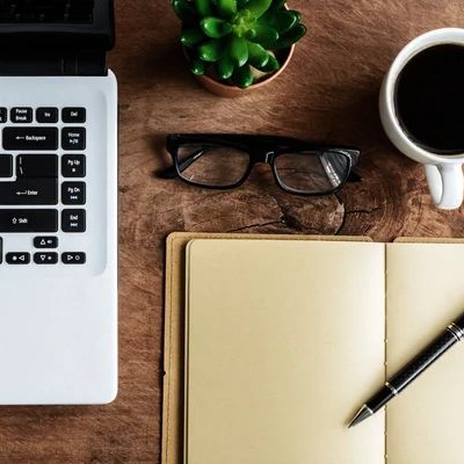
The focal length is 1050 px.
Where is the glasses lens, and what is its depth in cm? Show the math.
Position in the image: (312, 171)
Edges: (276, 172), (348, 171)
Size in pixels = sqrt((348 - 276)^2 + (172 - 171)^2) = 72 px
Physical size: about 5.1 cm
Distance from the camera = focal length * physical size / size in pixels = 1050 * 5.1 / 72 = 74.4 cm
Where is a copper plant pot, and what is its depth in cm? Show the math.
Position in the image: (236, 89)
Edges: (204, 88), (289, 62)
Size in pixels = sqrt((289 - 204)^2 + (88 - 62)^2) = 89 px
Physical size: about 6.2 cm
Distance from the camera = focal length * physical size / size in pixels = 1050 * 6.2 / 89 = 73.1 cm
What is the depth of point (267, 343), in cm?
73.8
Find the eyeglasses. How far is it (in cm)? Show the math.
Position in the image: (255, 150)
Edges: (172, 157), (360, 178)
Size in pixels = sqrt((360 - 172)^2 + (178 - 157)^2) = 189 px
Physical size: about 13.5 cm
Distance from the camera = focal length * physical size / size in pixels = 1050 * 13.5 / 189 = 75.0 cm
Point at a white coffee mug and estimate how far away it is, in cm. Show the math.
Position in the image: (437, 164)
Edges: (437, 205), (461, 29)
Size in pixels = sqrt((461 - 437)^2 + (205 - 29)^2) = 178 px
Physical size: about 12.0 cm
Distance from the camera = focal length * physical size / size in pixels = 1050 * 12.0 / 178 = 70.8 cm
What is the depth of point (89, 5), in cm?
69.8
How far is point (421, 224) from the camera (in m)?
0.76
